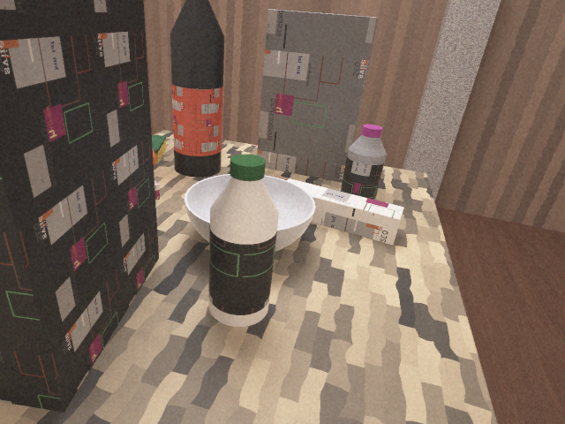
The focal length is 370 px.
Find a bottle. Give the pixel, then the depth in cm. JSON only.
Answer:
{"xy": [242, 245], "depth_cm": 31.7}

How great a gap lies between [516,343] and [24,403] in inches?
72.43

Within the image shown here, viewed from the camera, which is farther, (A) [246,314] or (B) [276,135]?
(B) [276,135]

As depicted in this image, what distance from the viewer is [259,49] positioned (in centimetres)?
264.9

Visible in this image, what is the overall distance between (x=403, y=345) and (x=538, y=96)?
2550 millimetres

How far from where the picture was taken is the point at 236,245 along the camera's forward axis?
1.041 ft

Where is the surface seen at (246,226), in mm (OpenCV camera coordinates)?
(-30, 12, 310)

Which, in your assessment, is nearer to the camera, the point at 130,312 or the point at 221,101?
the point at 130,312

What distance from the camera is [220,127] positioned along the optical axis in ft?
2.173

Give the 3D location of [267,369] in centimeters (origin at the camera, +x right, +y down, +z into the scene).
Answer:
(-1.3, 13.5, 32.2)

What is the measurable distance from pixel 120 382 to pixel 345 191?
440mm

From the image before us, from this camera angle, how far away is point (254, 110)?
112.15 inches

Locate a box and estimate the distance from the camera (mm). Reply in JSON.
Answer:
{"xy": [354, 213], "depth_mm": 532}

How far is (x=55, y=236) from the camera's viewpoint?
228 millimetres

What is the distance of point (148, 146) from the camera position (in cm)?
36.8

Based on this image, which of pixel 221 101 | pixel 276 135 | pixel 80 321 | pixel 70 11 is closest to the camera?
pixel 70 11

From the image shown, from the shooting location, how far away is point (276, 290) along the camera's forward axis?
1.366 ft

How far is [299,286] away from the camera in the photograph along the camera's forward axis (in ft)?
1.400

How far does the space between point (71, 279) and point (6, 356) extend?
0.064m
